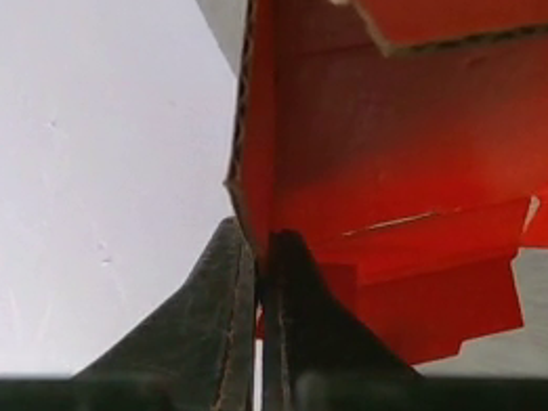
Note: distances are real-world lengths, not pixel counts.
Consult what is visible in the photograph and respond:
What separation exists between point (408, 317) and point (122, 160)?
52.8 cm

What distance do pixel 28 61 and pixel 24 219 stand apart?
0.456 feet

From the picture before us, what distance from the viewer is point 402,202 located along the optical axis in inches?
7.37

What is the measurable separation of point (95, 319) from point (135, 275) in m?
0.051

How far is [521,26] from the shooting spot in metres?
0.073

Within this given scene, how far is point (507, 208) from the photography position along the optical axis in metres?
0.214

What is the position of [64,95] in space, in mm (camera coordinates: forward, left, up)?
(723, 186, 98)

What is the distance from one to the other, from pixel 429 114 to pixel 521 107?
0.064ft

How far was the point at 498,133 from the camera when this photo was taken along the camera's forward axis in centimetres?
15.5

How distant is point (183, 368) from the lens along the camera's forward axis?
0.085 metres

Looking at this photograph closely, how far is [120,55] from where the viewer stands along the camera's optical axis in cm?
72.8

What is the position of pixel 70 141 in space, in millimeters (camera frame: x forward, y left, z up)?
(723, 179, 57)

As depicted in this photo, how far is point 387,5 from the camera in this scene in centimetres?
7.5

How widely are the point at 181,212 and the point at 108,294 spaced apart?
0.095 m

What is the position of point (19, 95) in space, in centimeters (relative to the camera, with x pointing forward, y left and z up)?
(72.0, 22.4, 9.8)

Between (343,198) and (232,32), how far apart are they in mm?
456

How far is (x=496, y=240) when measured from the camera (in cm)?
22.5

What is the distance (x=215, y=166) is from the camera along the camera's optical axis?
733 mm

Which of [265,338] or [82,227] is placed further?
[82,227]
